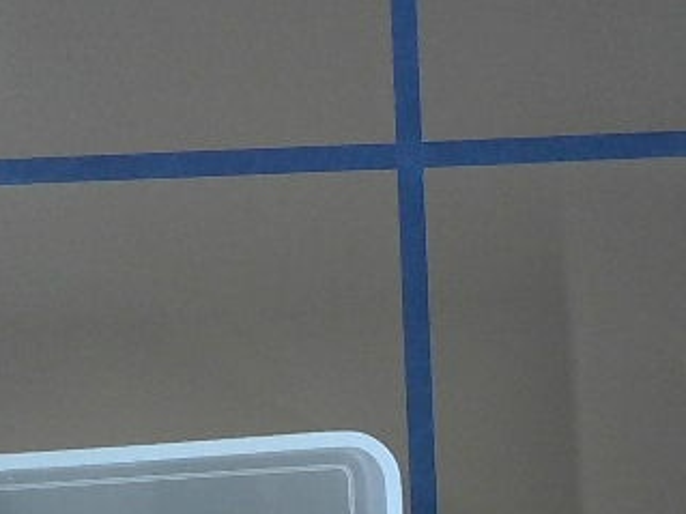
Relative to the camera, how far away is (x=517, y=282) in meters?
0.374

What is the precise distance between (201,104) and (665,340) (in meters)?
0.196

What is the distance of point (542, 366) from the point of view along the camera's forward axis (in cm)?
37.0

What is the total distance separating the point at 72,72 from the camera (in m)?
0.389

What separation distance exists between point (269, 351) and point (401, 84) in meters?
0.112

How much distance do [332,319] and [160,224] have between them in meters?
0.074

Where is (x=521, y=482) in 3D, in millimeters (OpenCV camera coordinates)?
(66, 84, 364)

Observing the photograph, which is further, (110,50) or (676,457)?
(110,50)

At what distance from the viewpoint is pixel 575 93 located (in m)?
0.383

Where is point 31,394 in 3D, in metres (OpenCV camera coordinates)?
(-0.117, 0.052, 0.373)

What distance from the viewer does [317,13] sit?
0.390m

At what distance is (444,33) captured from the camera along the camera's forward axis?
1.271 ft

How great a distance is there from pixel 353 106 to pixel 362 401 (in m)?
0.111

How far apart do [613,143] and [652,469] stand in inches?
4.85

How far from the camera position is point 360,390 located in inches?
14.58

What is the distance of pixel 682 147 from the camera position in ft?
1.245

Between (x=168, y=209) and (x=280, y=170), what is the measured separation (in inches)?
1.76

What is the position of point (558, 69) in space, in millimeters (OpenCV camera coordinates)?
(81, -70, 384)

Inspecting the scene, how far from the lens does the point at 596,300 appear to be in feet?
1.222
